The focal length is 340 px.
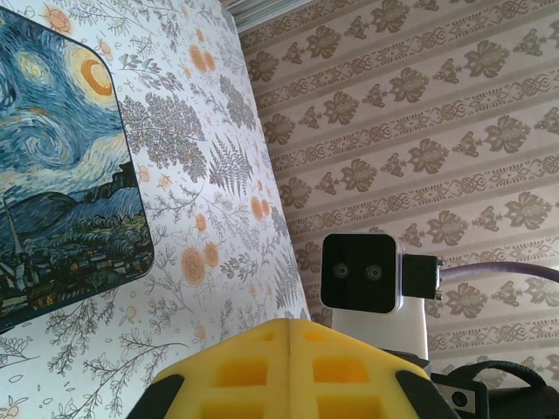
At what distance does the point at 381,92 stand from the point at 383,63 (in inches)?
2.25

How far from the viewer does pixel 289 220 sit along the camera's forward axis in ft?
2.382

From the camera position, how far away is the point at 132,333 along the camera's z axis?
25.7 centimetres

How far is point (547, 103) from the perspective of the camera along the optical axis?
1.911ft

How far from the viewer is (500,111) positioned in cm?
60.4

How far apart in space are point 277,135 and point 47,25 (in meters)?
0.502

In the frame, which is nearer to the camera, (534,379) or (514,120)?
(534,379)

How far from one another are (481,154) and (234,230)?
47.4 cm

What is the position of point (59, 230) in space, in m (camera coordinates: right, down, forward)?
(-0.094, 0.008, 0.142)

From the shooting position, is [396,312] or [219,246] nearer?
[396,312]

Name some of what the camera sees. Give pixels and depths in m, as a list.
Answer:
- Starry Night box [52,175]: 0.145 m

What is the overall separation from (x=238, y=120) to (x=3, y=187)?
0.476 metres

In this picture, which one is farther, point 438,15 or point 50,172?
point 438,15

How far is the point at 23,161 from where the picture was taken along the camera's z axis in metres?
0.134

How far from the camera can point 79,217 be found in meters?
0.153

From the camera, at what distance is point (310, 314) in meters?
0.720

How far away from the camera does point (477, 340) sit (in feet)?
2.088

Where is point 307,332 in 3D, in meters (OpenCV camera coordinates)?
(0.006, 0.029, 0.081)
